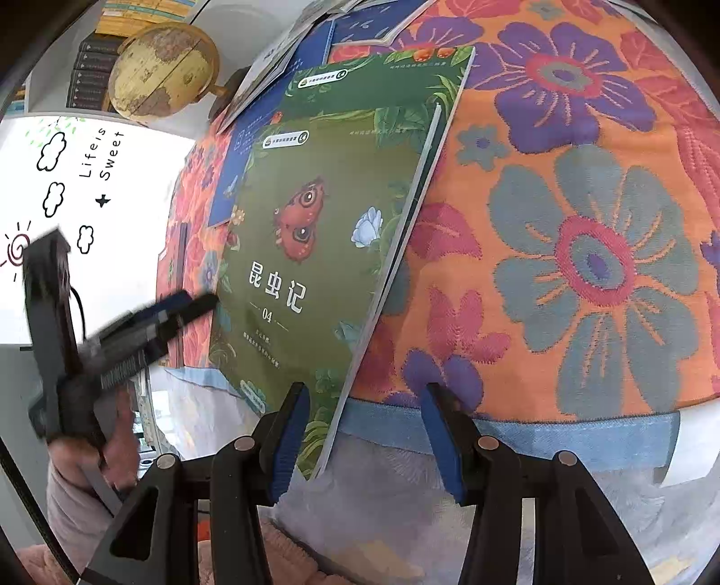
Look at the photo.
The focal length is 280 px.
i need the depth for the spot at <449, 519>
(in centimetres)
10.9 cm

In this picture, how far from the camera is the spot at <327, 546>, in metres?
0.165 m

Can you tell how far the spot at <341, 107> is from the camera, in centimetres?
14.7 cm

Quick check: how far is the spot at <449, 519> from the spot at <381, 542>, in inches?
2.3 in

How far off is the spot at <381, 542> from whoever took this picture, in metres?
0.134 m

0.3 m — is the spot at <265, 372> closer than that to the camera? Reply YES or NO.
YES

